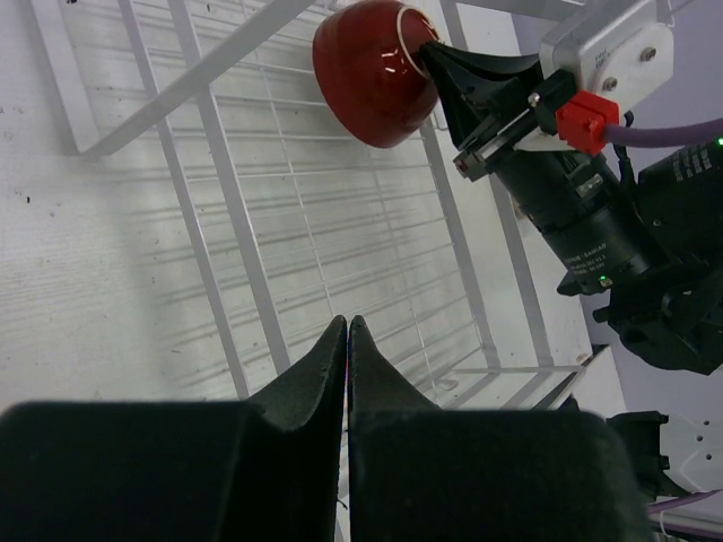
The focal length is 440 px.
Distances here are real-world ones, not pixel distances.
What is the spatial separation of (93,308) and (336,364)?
8.03 inches

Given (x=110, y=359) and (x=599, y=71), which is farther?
(x=110, y=359)

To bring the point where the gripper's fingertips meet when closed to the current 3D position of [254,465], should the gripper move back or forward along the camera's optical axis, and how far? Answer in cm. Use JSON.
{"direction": "back", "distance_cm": 10.9}

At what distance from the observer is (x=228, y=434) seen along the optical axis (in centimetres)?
3.3

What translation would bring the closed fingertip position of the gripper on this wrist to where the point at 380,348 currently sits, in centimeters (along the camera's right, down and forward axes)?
(1.8, 4.2, 25.0)

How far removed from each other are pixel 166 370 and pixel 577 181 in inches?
10.66

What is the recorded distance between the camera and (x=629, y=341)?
0.292 meters

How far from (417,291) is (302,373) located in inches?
13.93

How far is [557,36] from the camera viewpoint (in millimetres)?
187

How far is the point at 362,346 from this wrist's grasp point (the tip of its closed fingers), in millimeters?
29

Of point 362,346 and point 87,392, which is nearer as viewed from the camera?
point 362,346

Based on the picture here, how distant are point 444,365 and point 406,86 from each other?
273 millimetres

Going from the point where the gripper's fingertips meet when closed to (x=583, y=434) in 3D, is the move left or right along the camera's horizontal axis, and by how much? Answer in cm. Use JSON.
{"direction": "right", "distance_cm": 2.5}

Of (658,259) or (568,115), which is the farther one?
(658,259)

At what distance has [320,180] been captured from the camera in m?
0.382

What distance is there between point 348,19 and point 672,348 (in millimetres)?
314

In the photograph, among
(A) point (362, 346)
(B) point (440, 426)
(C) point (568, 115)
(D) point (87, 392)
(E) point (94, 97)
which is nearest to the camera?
(B) point (440, 426)

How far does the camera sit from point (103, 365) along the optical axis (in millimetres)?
245

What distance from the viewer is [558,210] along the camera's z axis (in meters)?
0.267

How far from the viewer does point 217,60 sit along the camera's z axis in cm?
17.9

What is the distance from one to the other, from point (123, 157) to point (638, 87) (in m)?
0.284

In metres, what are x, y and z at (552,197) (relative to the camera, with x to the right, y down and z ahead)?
(0.111, -0.047, 0.264)

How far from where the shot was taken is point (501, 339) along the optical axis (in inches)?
21.46

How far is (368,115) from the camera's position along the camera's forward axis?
33.0 cm

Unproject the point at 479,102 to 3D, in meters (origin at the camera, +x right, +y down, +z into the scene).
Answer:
(0.066, -0.102, 0.260)

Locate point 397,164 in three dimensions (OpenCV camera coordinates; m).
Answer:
(0.029, -0.115, 0.459)

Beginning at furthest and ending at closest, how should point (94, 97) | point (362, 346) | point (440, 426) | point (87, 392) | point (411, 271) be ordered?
1. point (411, 271)
2. point (94, 97)
3. point (87, 392)
4. point (362, 346)
5. point (440, 426)
